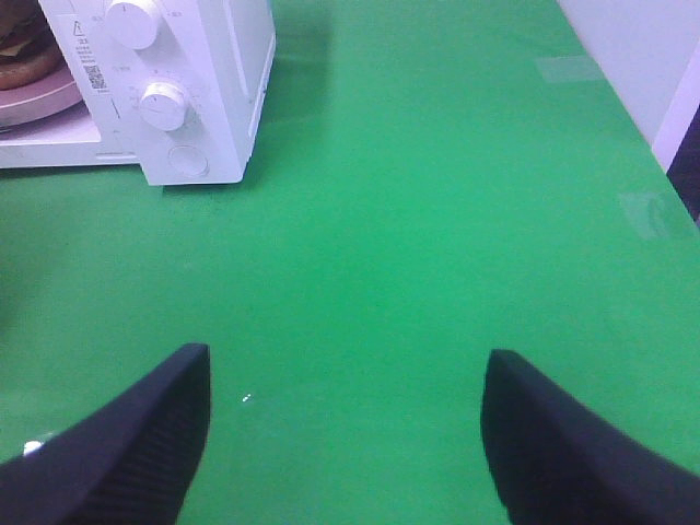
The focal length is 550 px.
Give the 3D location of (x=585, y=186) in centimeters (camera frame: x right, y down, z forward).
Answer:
(21.9, -5.2, 51.1)

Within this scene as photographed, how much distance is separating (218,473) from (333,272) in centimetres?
17.6

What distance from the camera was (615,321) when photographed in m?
0.41

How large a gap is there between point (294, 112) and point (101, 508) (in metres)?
0.58

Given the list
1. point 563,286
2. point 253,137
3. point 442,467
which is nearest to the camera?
point 442,467

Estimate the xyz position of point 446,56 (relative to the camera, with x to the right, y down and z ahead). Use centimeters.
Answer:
(11.9, -23.0, 67.9)

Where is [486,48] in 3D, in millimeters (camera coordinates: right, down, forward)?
(169, -241, 683)

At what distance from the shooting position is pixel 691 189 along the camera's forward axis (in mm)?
634

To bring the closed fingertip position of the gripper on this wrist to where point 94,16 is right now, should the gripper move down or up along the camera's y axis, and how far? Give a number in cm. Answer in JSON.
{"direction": "up", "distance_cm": 19.7}

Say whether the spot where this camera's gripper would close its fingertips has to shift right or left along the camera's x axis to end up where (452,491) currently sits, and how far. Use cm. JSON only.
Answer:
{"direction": "right", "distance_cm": 6.2}

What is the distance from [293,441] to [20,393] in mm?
206

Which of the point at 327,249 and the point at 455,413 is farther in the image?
the point at 327,249

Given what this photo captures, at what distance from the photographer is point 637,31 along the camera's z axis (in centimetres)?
59.6

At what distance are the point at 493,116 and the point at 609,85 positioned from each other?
0.14 meters

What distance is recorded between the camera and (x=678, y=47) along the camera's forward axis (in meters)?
0.54

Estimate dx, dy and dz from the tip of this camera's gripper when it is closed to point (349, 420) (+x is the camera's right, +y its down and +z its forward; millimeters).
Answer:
(-1, 90, 251)

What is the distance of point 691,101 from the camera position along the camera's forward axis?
564 millimetres

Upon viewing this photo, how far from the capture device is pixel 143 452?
80 mm

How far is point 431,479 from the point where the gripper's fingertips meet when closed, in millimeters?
258

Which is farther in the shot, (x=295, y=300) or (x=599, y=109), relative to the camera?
(x=599, y=109)

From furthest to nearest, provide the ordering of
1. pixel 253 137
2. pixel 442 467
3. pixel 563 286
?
pixel 253 137 → pixel 563 286 → pixel 442 467

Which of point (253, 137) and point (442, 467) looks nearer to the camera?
point (442, 467)

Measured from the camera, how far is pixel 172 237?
19.56 inches

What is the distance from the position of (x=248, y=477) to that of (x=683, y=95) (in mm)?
542

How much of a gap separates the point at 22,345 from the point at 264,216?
0.716 feet

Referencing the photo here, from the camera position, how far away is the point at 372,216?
501mm

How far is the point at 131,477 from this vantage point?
0.07 meters
